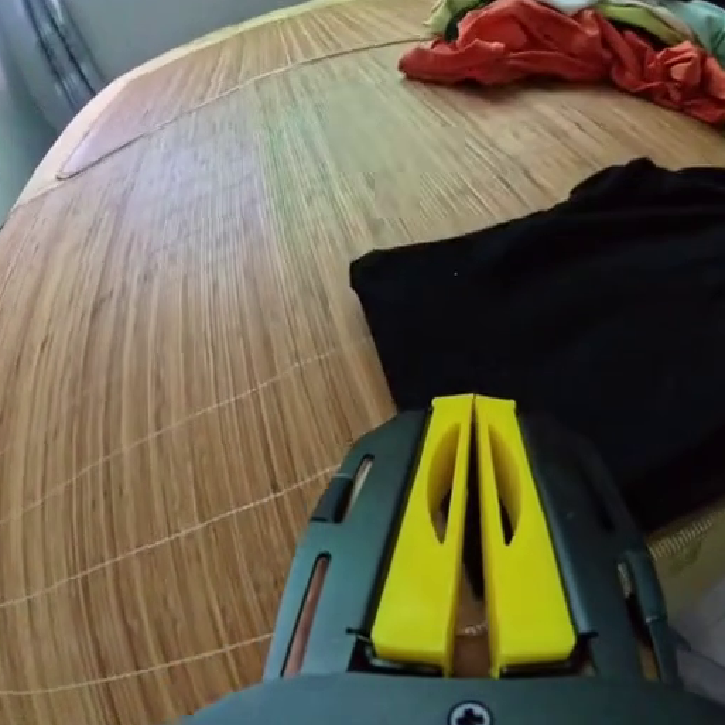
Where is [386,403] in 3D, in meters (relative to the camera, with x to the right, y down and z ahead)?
(0.014, 0.024, 0.234)

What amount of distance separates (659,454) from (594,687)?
0.560 feet

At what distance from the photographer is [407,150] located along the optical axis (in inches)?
14.89

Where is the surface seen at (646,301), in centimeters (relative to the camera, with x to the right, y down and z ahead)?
(17.4, -4.4, 20.7)

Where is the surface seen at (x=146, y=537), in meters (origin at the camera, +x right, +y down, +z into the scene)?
(-0.144, 0.103, 0.226)

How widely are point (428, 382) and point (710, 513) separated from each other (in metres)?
0.17

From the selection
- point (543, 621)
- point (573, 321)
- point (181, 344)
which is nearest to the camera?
point (543, 621)

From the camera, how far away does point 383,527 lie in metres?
0.08

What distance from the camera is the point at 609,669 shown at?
44 mm

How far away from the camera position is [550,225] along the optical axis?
0.801 feet

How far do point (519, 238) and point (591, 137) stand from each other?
230 millimetres

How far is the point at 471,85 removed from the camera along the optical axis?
1.478ft

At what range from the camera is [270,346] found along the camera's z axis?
27.9 cm

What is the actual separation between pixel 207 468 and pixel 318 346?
4.13 inches

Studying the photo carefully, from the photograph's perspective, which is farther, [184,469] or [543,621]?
[184,469]

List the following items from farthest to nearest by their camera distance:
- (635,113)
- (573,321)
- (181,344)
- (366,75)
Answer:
(366,75)
(635,113)
(181,344)
(573,321)

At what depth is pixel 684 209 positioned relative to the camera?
0.24 m

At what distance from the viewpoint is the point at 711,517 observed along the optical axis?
0.474ft

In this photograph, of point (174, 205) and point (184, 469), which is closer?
point (184, 469)

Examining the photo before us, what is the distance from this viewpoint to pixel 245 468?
9.24 inches

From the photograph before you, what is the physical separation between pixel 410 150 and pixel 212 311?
0.796 feet

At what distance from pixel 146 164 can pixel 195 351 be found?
425mm

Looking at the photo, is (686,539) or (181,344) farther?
(181,344)
